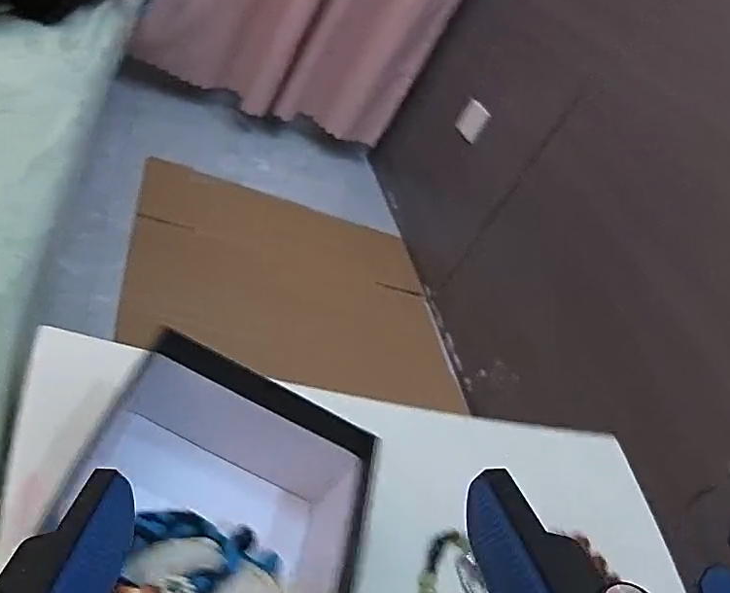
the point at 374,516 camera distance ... 28.7 cm
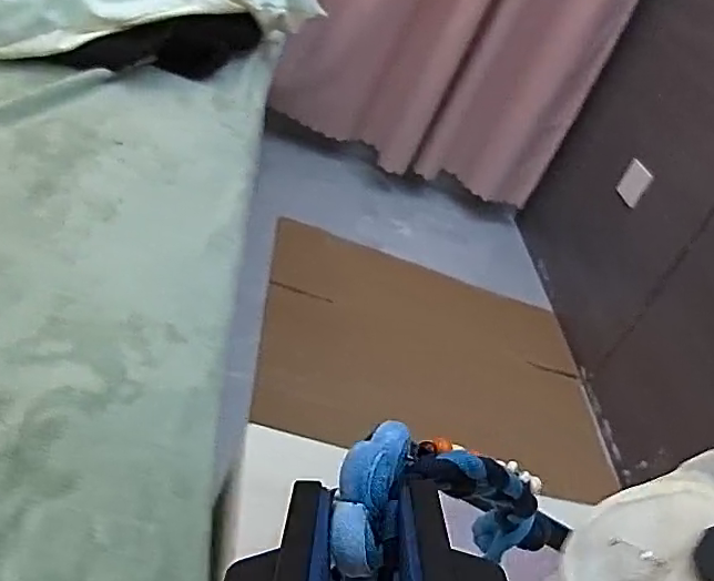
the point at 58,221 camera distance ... 39.6 cm
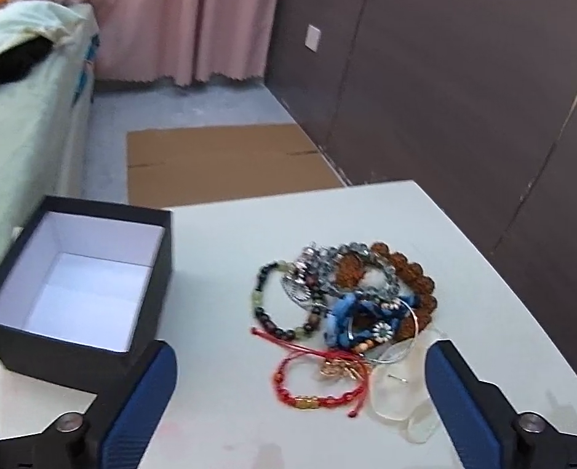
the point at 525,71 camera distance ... 56.3 cm
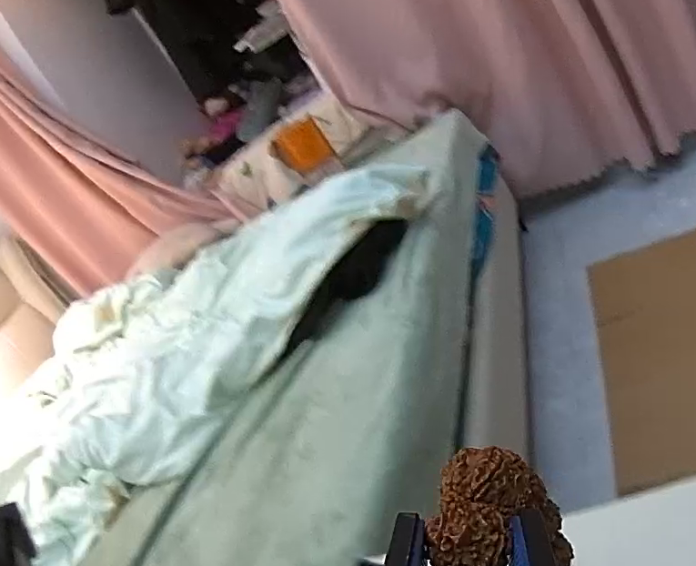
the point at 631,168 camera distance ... 155.0 cm
